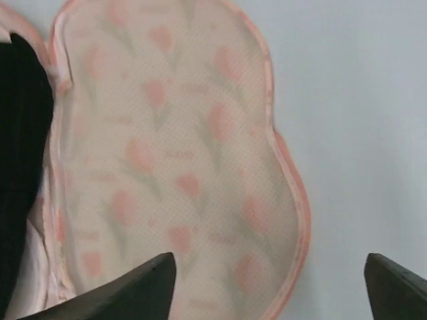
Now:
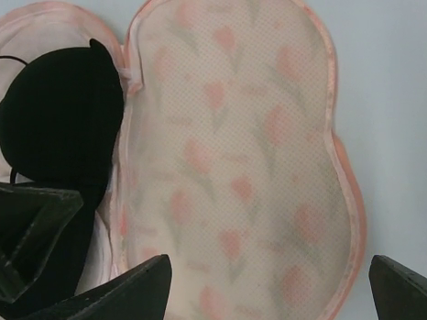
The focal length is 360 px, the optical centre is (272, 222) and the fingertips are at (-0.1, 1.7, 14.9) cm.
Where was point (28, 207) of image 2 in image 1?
out of view
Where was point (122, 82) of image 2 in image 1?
[50, 79]
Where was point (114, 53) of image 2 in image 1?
[37, 49]
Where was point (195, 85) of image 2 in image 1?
[133, 84]
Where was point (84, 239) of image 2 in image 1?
[16, 250]
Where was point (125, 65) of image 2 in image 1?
[50, 62]
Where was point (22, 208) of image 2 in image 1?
out of view
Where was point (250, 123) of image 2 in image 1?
[193, 120]
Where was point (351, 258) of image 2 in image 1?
[300, 242]
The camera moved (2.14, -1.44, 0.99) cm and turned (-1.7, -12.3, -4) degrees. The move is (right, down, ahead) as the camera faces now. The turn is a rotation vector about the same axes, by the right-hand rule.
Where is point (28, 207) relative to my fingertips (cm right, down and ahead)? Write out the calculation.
Match in image 1: out of view, so can't triangulate
Estimated depth ~ 21.5 cm
Right of the camera ~ -14.8 cm
Down from the camera ~ -0.9 cm
From the fingertips = (right, down, depth) - fingertips = (-14.8, -0.9, 21.5) - (-0.1, 1.7, 14.9) = (-14.7, -2.6, 6.6) cm
Between the fingers? no
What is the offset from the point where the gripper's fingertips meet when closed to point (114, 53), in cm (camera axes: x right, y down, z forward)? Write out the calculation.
Match in image 1: (37, 49)
Lens distortion: small
Corrected for the turn = (37, 49) rotated by (1.7, 12.3, 4) degrees = (144, 42)
Shift in x = 144 - 114 = 30 px
Pixels from centre = 144 - 272 = -128 px
Depth = (focal length * move right - pixels from centre * move ahead) / shift = (360 * 2.14 - (-128) * 0.99) / 30 = (770.4 - (-126.72)) / 30 = 897.12 / 30 = 29.9 cm
Right of the camera ~ -13.4 cm
Down from the camera ~ -14.2 cm
From the fingertips = (right, down, depth) - fingertips = (-13.4, -14.2, 29.9) - (-0.1, 1.7, 14.9) = (-13.3, -15.9, 15.0) cm
Between the fingers? no
